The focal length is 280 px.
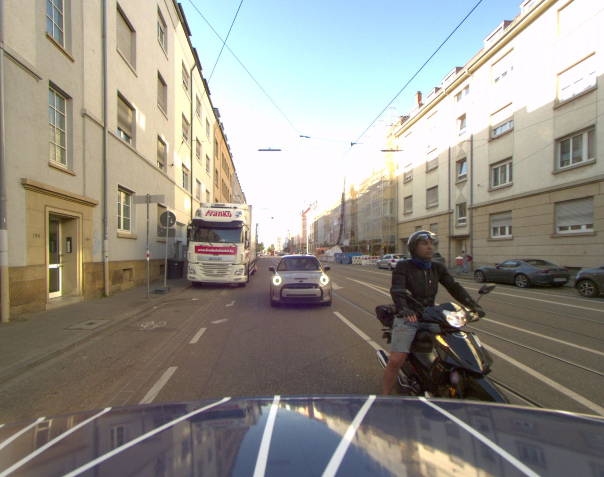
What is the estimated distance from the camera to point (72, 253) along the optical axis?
722 centimetres

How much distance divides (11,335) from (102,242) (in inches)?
167

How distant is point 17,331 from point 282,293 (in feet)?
18.2

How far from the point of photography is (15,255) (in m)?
5.40

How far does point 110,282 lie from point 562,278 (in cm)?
1719

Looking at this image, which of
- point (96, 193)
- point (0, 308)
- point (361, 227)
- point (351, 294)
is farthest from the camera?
point (361, 227)

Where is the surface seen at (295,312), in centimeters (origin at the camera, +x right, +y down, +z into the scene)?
(-22, 204, 765)

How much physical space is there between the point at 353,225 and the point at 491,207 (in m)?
27.4

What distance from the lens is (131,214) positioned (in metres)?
10.8

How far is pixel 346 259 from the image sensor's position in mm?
37417

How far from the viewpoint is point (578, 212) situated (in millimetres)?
14841

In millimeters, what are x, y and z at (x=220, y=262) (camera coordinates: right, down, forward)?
(-3371, 1000, 11135)

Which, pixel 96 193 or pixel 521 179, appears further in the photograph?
pixel 521 179

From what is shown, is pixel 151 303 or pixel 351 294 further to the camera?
pixel 351 294

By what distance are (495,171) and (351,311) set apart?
1767 cm

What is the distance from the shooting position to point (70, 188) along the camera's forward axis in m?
7.26

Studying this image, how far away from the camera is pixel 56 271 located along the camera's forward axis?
6994 millimetres

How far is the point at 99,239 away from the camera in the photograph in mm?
8413

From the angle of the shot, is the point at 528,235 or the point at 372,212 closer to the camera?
the point at 528,235

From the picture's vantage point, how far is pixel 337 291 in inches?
457

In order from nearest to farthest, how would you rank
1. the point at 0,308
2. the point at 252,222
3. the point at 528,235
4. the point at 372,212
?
the point at 0,308 < the point at 252,222 < the point at 528,235 < the point at 372,212

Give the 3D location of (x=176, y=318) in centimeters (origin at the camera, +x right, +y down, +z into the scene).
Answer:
(-324, 204, 681)

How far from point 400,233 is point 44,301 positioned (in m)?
30.8
